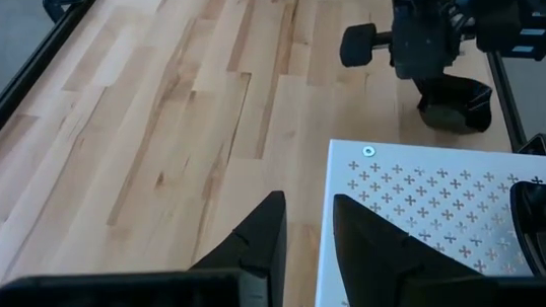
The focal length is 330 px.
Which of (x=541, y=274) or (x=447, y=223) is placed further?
(x=447, y=223)

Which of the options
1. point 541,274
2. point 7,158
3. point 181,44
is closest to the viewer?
point 541,274

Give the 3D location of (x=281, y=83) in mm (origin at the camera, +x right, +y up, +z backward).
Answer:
(13, 107, -503)

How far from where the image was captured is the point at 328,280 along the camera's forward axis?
0.204 meters

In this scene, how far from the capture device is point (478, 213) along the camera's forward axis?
216mm

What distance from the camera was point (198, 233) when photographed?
389 mm

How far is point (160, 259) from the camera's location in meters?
0.377

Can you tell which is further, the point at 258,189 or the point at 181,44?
the point at 181,44

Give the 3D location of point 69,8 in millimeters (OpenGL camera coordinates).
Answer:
(-389, 278, -631)

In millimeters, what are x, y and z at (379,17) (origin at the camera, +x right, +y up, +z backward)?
(185, 237, -562)

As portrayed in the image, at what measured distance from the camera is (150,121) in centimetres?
48.6

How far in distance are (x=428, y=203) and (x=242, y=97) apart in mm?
334

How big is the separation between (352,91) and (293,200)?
0.632 feet

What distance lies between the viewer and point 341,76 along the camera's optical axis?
0.499 meters

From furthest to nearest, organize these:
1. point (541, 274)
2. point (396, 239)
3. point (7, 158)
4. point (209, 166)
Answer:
point (7, 158) → point (209, 166) → point (541, 274) → point (396, 239)

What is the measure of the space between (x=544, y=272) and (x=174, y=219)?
352 millimetres

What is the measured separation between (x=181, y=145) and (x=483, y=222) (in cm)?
36.7

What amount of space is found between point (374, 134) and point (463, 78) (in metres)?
0.141

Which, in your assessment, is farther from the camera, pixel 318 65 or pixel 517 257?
pixel 318 65

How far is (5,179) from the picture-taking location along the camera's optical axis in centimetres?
45.4

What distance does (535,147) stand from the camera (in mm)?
361

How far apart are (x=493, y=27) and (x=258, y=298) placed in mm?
368

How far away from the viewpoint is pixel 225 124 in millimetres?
471
